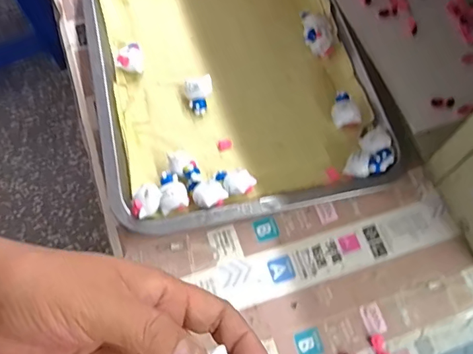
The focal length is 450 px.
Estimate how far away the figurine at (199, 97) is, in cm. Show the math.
Edges: (199, 76), (199, 116)
Real span: about 3.6 cm
Span in the image = 116 - 76 = 40 px
Depth = focal length * real span / span in the image = 450 * 3.6 / 40 = 40.5 cm
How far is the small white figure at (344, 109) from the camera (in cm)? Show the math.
Edges: (341, 91), (341, 128)
Real span: about 3.4 cm
Span in the image = 128 - 91 = 37 px
Depth = focal length * real span / span in the image = 450 * 3.4 / 37 = 41.4 cm
